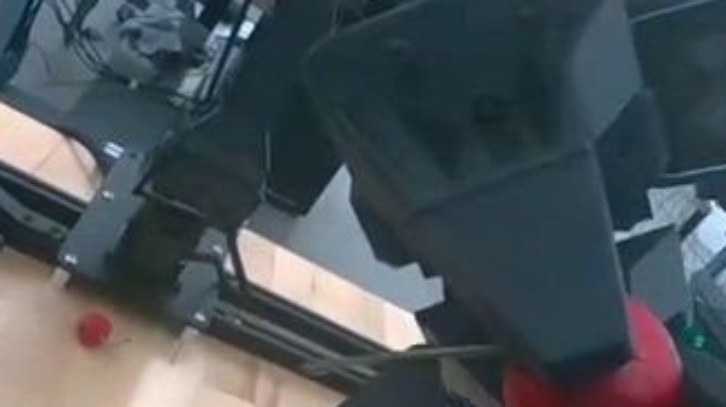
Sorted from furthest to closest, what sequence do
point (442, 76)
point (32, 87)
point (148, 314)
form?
point (32, 87) > point (148, 314) > point (442, 76)

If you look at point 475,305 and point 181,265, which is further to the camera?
point 181,265

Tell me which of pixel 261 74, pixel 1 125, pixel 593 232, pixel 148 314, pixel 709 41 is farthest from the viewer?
pixel 1 125

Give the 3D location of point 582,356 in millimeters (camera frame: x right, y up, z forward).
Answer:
(29, -21, 93)

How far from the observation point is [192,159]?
562mm

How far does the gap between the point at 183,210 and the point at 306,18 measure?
0.600 ft

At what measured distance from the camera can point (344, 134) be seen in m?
0.14

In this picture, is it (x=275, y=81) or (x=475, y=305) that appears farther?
(x=275, y=81)

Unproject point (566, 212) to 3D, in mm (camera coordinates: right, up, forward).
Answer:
(32, -1, 109)

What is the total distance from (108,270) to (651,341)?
0.56 meters

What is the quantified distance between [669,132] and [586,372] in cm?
11.1

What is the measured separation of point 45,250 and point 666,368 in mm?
580

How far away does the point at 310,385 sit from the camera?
2.168 feet

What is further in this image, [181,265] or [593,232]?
[181,265]

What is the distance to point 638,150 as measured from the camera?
173 mm

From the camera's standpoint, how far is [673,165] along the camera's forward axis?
187 mm

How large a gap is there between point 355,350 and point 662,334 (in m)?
0.63

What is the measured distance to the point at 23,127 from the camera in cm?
72.6

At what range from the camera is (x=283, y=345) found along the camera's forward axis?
66.2 cm

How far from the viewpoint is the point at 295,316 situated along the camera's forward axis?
2.286ft

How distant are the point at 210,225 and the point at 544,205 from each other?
0.52 metres

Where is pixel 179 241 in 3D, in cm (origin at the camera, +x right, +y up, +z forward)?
(-14.5, -3.2, 61.1)

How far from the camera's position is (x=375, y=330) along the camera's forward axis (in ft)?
2.58
